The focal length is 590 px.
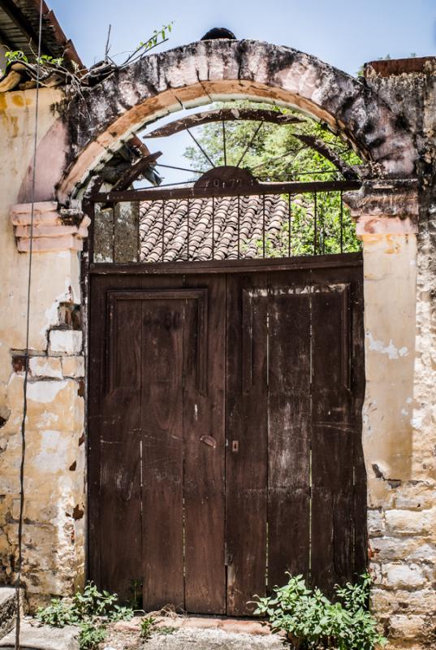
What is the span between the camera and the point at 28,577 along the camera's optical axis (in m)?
3.58

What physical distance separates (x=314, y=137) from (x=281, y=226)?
4.67 m

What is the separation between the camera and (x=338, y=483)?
343cm

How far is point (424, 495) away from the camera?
10.2ft

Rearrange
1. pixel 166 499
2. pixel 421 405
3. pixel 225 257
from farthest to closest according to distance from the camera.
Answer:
pixel 225 257, pixel 166 499, pixel 421 405

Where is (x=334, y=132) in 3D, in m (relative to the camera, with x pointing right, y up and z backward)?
(0.69, 1.14, -3.50)

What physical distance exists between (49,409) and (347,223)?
15.4 ft

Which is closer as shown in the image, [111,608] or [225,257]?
[111,608]

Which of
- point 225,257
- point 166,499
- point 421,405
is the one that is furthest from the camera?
point 225,257

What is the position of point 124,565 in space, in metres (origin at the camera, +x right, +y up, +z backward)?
(-0.59, -1.51, -3.71)

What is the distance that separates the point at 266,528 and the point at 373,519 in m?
0.69

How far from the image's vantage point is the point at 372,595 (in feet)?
10.3

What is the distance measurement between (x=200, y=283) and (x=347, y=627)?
6.85ft

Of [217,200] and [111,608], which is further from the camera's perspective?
[217,200]

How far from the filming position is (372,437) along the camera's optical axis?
3.19 metres

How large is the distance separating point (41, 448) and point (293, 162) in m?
5.64

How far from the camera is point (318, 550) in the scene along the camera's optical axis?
11.3 feet

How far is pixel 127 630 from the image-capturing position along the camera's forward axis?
3.47m

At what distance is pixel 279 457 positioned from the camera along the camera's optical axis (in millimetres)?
3541

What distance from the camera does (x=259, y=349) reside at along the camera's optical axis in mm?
3613

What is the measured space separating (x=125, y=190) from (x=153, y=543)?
2261 mm

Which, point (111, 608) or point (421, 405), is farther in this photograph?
point (111, 608)

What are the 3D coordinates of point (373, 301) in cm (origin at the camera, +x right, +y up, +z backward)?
(85, 13, -322)
